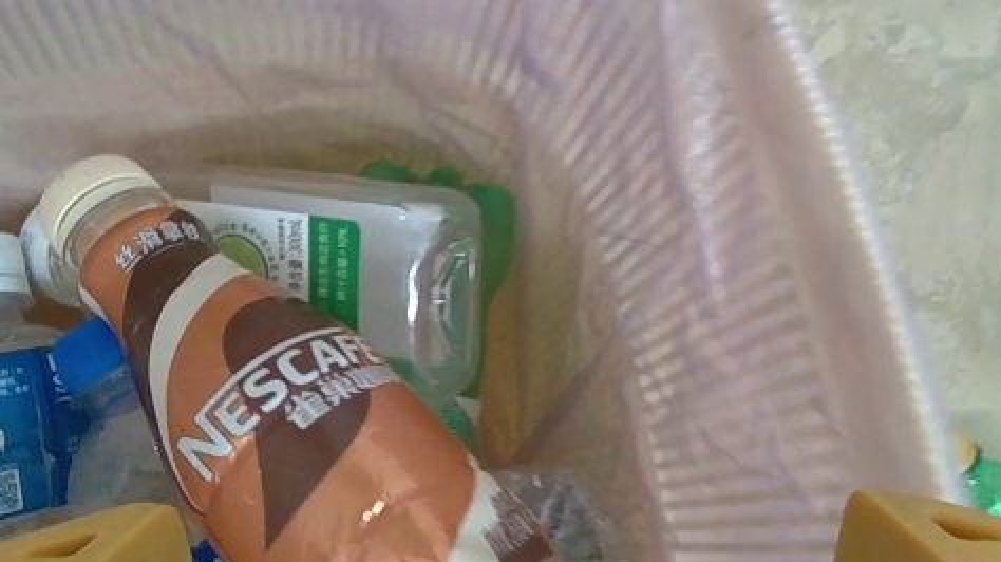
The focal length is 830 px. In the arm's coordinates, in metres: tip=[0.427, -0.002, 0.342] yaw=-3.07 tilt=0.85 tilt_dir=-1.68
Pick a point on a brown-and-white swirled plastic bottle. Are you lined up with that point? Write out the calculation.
Brown-and-white swirled plastic bottle: at (307, 470)
Spot straight below the gripper: (422, 543)
Error right in the picture ~ -0.024 m
Error up in the picture ~ 0.015 m
Picture right, in the arm's axes = (cos(yaw), sin(yaw)) = (cos(-3.07), sin(-3.07)) = (-0.997, -0.072)
Picture up, in the arm's axes = (-sin(yaw), cos(yaw)) = (0.072, -0.997)
Move = error right * picture right + error up * picture up = -0.024 * (-0.997, -0.072) + 0.015 * (0.072, -0.997) = (0.025, -0.013) m
Target = tip + move = (0.427, -0.002) + (0.025, -0.013) = (0.452, -0.015) m
Distance to move = sqrt(0.025**2 + (-0.013)**2) = 0.028 m
Lined up (within 0.02 m)? 0.028 >= 0.02, so no
